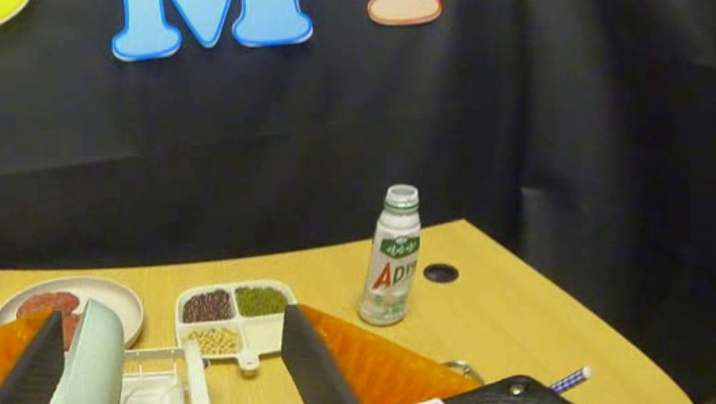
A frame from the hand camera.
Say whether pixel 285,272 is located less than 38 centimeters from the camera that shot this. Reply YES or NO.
NO
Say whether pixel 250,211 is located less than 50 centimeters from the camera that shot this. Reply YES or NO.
NO
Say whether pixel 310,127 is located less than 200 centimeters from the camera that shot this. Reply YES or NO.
YES
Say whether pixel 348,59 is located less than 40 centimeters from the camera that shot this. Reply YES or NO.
NO
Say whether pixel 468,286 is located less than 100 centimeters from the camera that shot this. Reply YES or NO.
YES
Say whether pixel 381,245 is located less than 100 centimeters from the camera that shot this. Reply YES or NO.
YES
